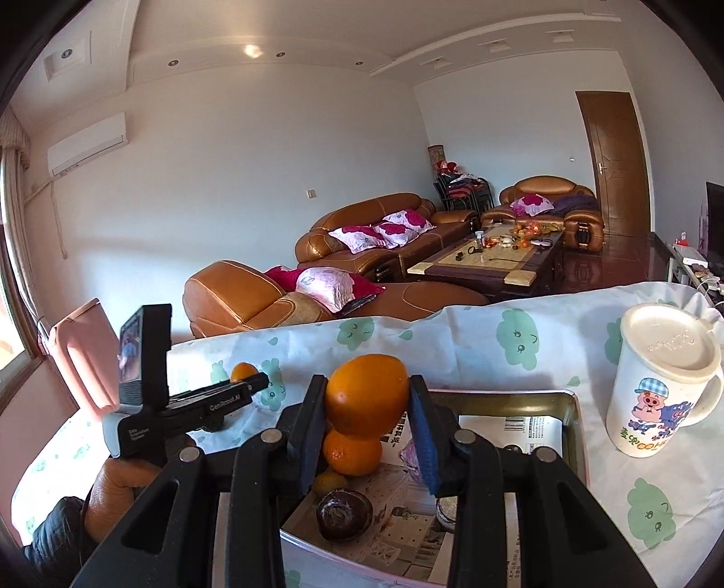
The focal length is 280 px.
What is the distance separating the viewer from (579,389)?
0.20 metres

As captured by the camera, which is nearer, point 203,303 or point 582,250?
point 203,303

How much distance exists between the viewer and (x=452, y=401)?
216mm

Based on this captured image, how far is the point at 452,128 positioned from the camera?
142.72 inches

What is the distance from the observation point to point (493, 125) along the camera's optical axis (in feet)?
10.37

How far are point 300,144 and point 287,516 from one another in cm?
316.3

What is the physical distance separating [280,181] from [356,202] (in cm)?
101.2

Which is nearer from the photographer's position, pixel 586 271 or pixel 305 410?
pixel 305 410

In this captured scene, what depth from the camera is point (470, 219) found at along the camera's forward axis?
125.77 inches

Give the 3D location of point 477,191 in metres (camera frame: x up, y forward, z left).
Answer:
(1.740, 3.517, -1.624)

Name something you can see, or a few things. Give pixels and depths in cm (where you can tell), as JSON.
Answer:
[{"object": "sofa", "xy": [380, 226], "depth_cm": 272.0}, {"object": "tray", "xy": [571, 421], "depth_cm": 15.6}, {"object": "air conditioner", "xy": [86, 145]}, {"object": "brown door", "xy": [616, 163]}, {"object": "white mug", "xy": [662, 386]}, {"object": "low coffee table", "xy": [493, 260], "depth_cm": 150.0}]

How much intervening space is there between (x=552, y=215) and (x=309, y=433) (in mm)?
3439

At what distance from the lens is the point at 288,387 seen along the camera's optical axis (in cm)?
31.7

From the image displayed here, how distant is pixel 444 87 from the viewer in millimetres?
3300

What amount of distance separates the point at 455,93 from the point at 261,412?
490.2 cm

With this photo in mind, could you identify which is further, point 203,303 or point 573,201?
point 573,201

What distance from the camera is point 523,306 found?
25.9 cm

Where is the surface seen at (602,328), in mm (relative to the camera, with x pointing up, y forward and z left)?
(-17, 208, -243)
